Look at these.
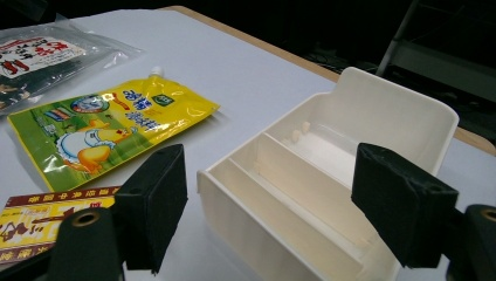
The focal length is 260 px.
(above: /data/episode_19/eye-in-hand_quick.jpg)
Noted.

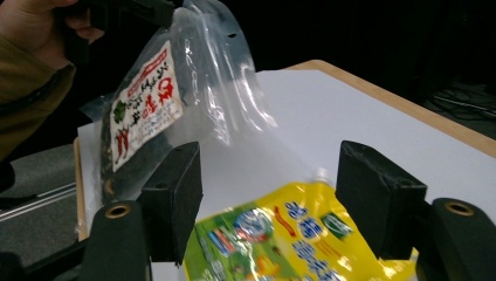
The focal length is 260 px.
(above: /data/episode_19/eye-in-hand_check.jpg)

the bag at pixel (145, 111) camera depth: 29cm.
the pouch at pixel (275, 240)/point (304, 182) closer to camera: The pouch at pixel (275, 240).
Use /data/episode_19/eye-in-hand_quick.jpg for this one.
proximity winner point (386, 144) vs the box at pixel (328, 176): The box at pixel (328, 176).
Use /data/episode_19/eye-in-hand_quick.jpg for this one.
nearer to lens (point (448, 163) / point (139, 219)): Point (139, 219).
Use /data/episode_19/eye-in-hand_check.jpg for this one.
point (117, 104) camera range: 34cm.
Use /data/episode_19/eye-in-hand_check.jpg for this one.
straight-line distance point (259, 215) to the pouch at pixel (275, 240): 3cm.
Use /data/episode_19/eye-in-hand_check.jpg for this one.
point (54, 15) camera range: 27cm.
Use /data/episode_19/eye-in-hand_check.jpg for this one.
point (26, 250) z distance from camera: 101cm.
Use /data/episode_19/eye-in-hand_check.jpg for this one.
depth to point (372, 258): 24cm.
